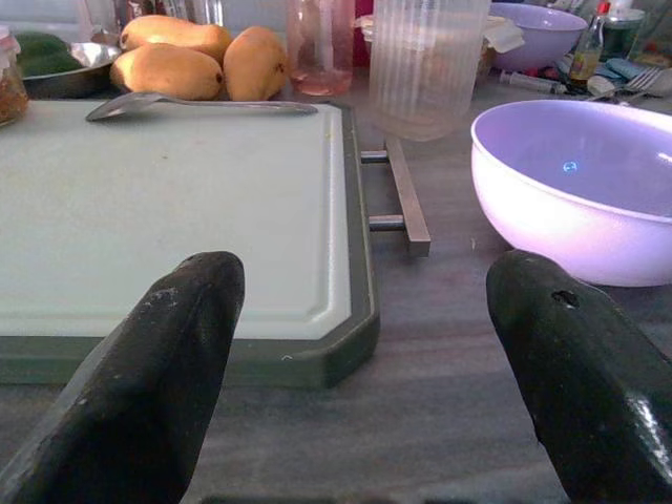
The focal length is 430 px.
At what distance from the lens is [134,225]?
8.44 inches

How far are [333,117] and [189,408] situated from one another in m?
0.304

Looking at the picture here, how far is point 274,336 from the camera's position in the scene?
0.509 ft

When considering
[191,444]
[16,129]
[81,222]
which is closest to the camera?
[191,444]

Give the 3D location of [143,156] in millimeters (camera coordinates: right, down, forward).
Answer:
(-131, -63, 279)

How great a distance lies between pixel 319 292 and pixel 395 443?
0.209 ft

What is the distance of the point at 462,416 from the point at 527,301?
0.278 feet

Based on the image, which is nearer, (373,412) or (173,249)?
(373,412)

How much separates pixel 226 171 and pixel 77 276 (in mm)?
110

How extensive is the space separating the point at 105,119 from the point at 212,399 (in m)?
0.327

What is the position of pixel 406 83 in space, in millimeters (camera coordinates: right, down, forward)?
(53, -134, 336)

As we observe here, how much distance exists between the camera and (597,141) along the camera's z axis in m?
0.252

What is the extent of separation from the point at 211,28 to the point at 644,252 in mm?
432

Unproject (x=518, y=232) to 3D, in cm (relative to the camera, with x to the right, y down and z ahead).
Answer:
(8.2, -0.9, 19.5)

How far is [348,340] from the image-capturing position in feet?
0.514

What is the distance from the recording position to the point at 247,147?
292mm

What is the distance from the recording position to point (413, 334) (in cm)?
18.0

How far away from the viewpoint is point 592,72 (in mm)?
494

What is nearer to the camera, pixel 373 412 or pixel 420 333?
pixel 373 412

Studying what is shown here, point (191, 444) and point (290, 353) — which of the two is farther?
point (290, 353)

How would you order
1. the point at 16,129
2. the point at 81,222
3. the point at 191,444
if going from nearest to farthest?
the point at 191,444 < the point at 81,222 < the point at 16,129

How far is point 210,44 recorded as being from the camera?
0.425 metres

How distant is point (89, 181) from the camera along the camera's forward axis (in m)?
0.252
